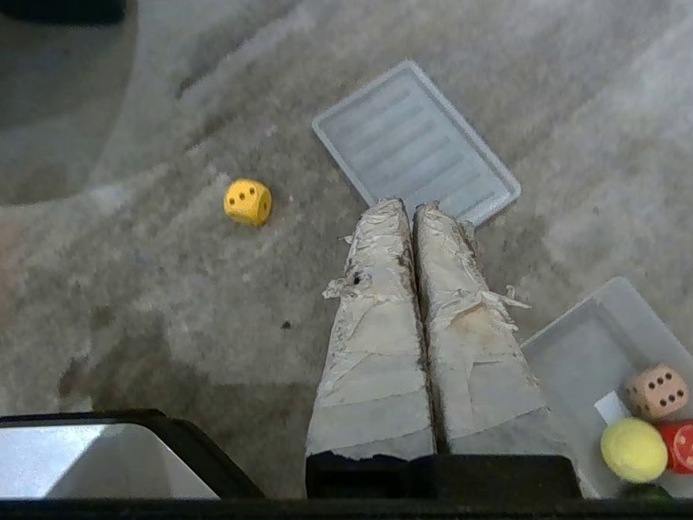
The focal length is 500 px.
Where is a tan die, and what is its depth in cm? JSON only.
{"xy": [657, 390], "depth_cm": 53.7}
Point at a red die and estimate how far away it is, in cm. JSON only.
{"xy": [690, 446], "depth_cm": 51.7}
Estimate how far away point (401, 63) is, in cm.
74.3
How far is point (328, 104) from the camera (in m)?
0.743
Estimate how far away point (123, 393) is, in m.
0.650
